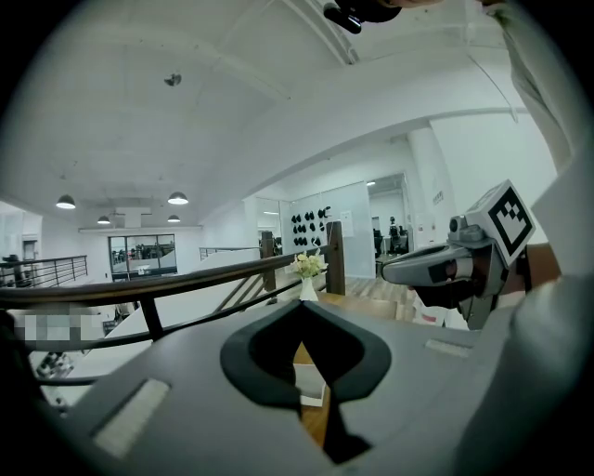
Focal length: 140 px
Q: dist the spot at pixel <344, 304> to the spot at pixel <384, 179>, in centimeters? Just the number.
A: 330.7
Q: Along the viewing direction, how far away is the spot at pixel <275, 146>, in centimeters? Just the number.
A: 200.1
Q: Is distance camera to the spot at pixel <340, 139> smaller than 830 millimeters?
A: no
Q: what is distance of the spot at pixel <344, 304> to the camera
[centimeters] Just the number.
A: 71.0
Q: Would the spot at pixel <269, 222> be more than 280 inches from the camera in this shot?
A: no
